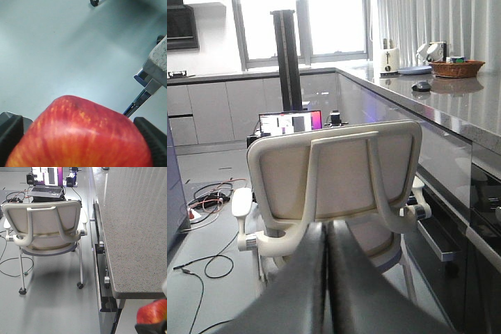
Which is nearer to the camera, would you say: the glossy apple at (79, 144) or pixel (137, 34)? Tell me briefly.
The glossy apple at (79, 144), by the look of it.

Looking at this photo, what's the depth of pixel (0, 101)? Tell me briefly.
Approximately 114.3 centimetres.

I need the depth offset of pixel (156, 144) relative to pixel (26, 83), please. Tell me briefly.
Estimated -108.8 centimetres.

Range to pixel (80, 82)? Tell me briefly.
Roughly 117.3 centimetres.

